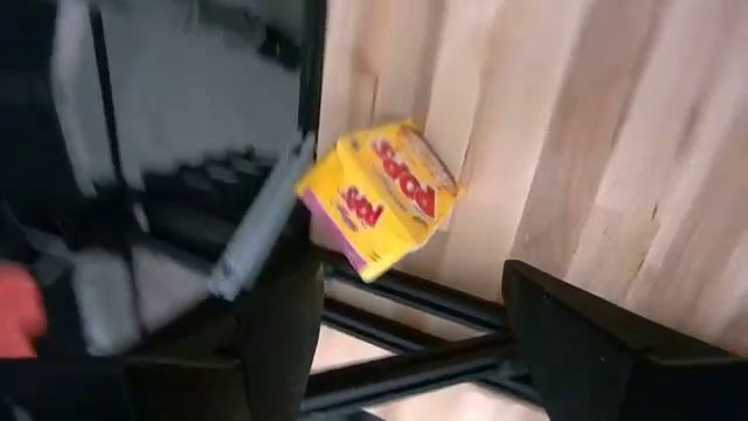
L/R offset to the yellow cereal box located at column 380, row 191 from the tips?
left 1.1 centimetres
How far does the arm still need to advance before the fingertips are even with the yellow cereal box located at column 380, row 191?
about 10.2 centimetres
